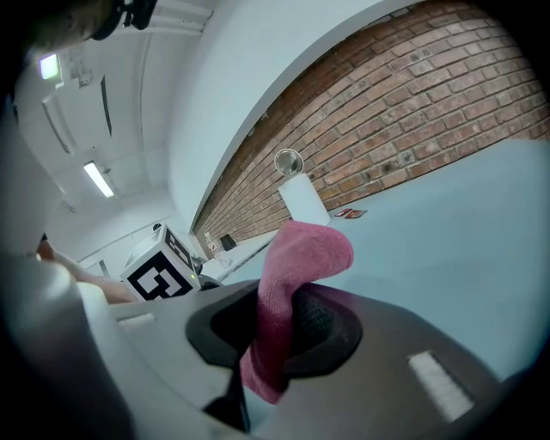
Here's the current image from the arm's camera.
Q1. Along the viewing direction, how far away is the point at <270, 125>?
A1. about 0.684 m

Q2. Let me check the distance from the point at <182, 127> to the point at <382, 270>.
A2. about 1.994 m

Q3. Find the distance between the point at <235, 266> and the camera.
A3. about 0.627 m

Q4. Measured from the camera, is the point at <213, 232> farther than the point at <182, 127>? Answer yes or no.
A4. yes

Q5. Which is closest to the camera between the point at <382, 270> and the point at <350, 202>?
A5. the point at <382, 270>

